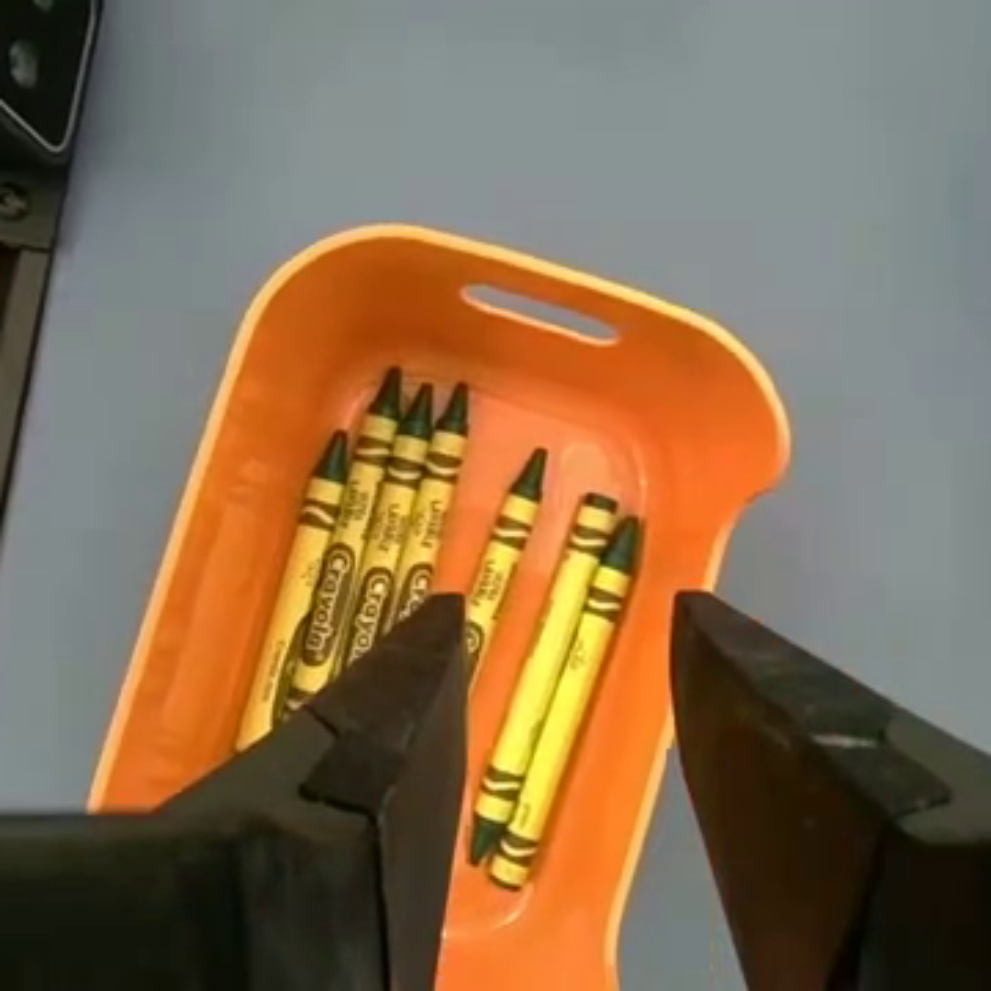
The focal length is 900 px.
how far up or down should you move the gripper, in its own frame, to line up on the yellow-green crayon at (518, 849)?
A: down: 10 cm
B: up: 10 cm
A

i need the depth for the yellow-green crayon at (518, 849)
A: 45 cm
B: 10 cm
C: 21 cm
C

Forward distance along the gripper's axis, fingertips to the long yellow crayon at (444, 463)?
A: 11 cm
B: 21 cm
A

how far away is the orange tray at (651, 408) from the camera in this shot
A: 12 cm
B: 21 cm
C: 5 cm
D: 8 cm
B

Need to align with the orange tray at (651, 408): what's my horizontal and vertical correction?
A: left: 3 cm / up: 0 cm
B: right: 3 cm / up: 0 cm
B

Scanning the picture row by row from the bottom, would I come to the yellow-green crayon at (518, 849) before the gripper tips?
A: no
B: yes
B

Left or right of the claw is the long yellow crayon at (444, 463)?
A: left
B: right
A

